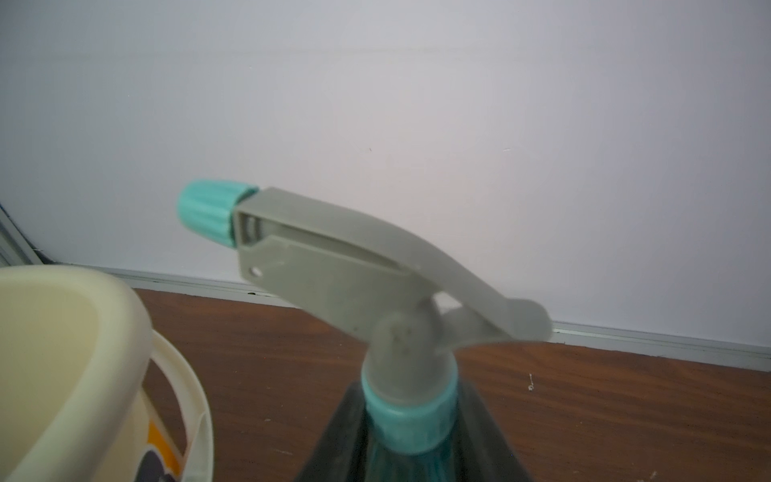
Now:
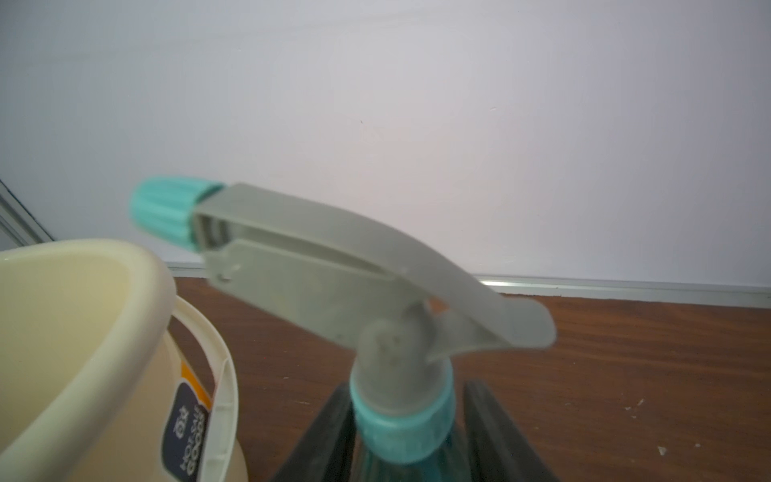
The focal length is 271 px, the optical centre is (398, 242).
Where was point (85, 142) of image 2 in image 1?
[76, 144]
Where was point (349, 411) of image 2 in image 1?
on the gripper
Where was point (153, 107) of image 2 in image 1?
[153, 116]
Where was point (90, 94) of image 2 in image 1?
[87, 97]
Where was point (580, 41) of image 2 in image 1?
[598, 93]
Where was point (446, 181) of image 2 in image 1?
[453, 217]
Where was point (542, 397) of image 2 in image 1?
[548, 462]
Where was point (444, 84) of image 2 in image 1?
[458, 121]
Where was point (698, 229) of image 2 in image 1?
[706, 286]
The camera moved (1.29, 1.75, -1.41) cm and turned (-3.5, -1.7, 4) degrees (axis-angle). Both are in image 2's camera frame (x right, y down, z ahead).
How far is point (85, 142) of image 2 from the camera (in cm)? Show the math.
In image 1: (76, 144)
Lens distortion: small
Without the rotation = (76, 144) rotated by (3.5, 1.7, -4) degrees = (82, 151)
Parallax in y = 151 - 142 = 9 px, too small to triangulate
Estimated depth ~ 38.0 cm
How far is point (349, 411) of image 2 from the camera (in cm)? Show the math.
In image 1: it moves with the camera, so can't triangulate
Estimated depth ~ 7.5 cm
